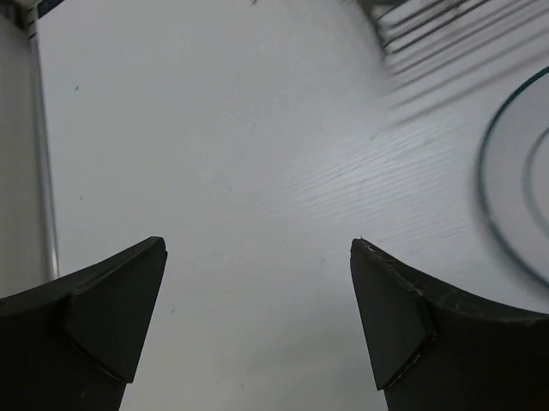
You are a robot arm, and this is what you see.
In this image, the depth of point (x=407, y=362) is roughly 8.8 centimeters.
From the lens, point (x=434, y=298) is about 8.0 centimeters away.
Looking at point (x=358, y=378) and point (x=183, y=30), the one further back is point (x=183, y=30).
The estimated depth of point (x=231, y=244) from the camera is 34.7 centimeters.
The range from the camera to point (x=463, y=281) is 26.6 centimeters.
